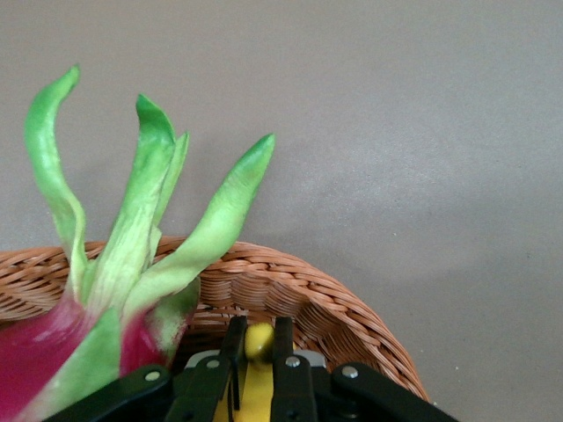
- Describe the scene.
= A black gripper is at the bottom of the view, with something yellow between its jaws, over a brown wicker basket. On the left is a pink item with long green leaf-like tips that looks like a dragon fruit. The surface behind is plain grey.
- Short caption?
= Gripper reaching into a wicker basket
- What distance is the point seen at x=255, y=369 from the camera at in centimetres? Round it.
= 14
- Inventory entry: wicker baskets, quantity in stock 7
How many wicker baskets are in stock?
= The inventory entry lists 7 wicker baskets in stock.
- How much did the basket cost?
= The photo doesn't show what the basket cost.
